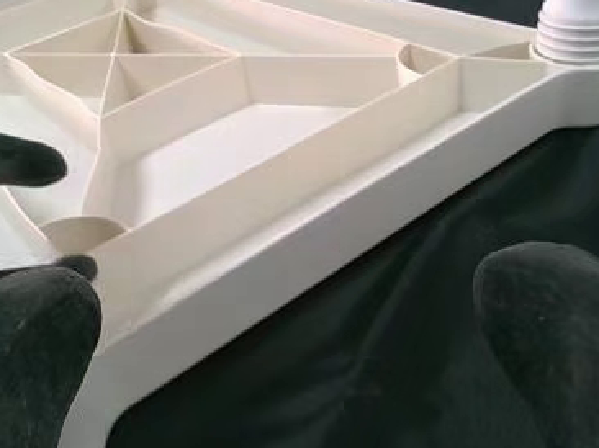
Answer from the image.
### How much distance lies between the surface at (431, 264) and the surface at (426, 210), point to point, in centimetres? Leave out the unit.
2.9

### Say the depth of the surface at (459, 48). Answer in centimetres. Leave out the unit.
35.9

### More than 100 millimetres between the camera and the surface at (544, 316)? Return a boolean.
false

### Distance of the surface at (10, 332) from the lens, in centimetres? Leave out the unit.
7.1

